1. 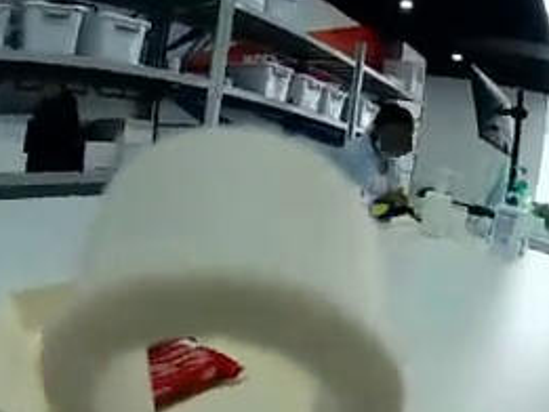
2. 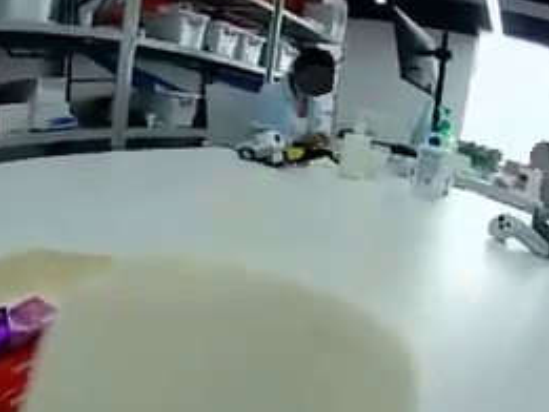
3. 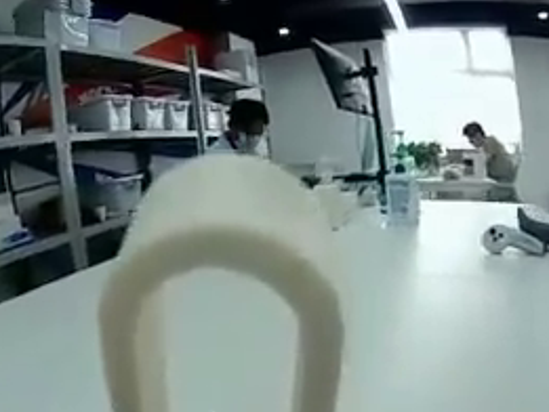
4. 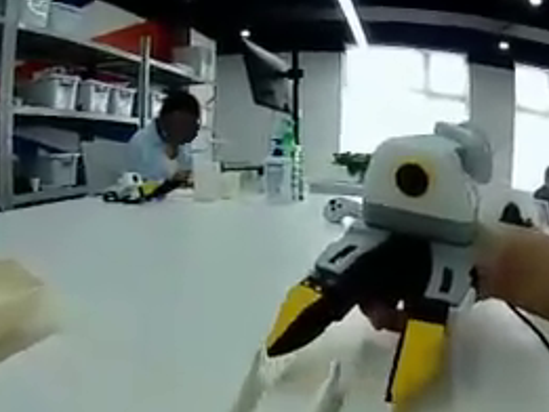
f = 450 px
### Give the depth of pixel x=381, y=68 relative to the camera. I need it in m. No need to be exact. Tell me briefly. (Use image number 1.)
Looks like 4.7 m.

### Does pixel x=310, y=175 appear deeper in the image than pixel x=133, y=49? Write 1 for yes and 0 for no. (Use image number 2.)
0

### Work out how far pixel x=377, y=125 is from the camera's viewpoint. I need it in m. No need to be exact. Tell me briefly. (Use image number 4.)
Its depth is about 5.6 m.

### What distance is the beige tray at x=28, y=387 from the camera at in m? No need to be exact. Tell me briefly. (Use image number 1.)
Around 0.2 m.

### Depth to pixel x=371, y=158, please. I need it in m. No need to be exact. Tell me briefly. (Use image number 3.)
About 2.2 m from the camera.

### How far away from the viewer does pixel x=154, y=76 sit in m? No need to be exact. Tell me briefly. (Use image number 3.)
Roughly 3.4 m from the viewpoint.

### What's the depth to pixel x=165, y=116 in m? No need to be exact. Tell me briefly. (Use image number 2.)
Roughly 2.9 m from the viewpoint.

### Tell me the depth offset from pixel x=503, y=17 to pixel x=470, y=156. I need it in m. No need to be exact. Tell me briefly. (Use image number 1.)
by 0.9 m

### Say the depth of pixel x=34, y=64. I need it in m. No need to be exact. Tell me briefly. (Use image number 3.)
It's roughly 2.3 m from the lens.

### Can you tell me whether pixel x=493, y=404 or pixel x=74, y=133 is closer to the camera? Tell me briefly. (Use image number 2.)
Pixel x=493, y=404 is nearer the lens.

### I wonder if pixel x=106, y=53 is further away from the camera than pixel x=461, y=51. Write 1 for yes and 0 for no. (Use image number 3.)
0

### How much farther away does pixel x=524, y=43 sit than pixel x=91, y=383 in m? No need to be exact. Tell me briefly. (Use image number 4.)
Close to 4.7 m.

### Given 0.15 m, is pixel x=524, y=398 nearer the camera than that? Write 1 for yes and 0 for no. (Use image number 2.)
0

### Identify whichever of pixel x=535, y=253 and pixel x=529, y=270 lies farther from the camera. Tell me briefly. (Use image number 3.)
Pixel x=535, y=253 lies farther out.

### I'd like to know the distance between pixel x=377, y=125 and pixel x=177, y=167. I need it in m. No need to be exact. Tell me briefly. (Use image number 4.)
Estimated: 3.9 m.

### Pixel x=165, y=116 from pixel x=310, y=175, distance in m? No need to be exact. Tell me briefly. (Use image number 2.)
Estimated: 2.0 m.

